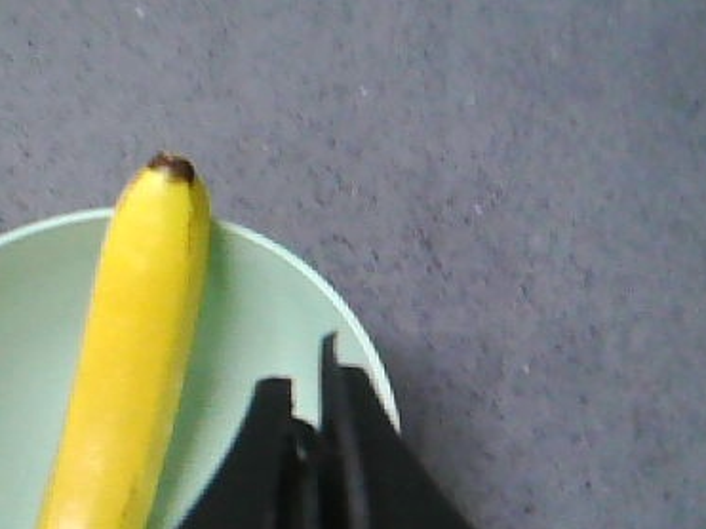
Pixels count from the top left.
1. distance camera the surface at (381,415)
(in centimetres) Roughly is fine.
around 10 centimetres
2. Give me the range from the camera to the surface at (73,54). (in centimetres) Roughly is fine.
around 55 centimetres
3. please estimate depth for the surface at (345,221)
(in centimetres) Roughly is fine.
around 48 centimetres
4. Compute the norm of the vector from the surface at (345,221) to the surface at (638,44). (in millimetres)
around 209 millimetres
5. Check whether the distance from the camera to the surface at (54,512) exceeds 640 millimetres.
no
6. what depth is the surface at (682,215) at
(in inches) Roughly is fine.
around 19 inches
